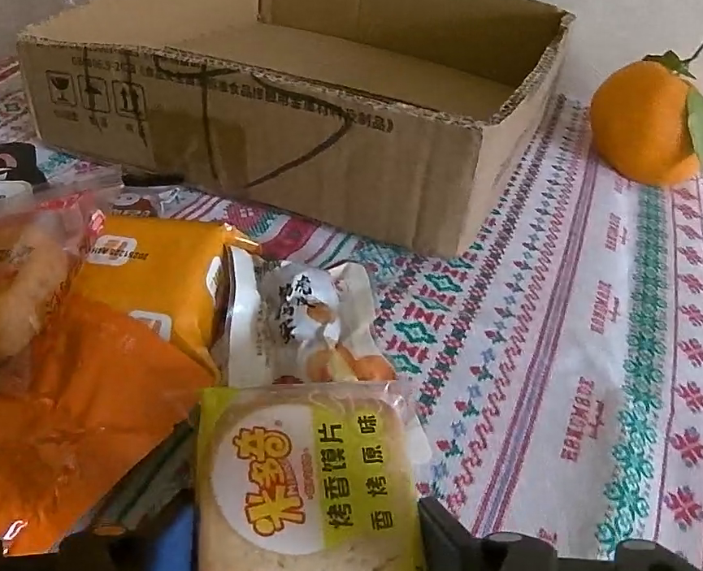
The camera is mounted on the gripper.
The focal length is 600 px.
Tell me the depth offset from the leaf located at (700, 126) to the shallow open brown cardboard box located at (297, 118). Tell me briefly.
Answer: Looks like -3.6 inches.
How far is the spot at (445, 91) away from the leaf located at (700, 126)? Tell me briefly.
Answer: 6.8 inches or so.
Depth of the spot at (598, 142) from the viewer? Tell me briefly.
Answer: 14.8 inches from the camera.
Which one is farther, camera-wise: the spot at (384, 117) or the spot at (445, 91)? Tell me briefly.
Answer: The spot at (445, 91) is the more distant one.
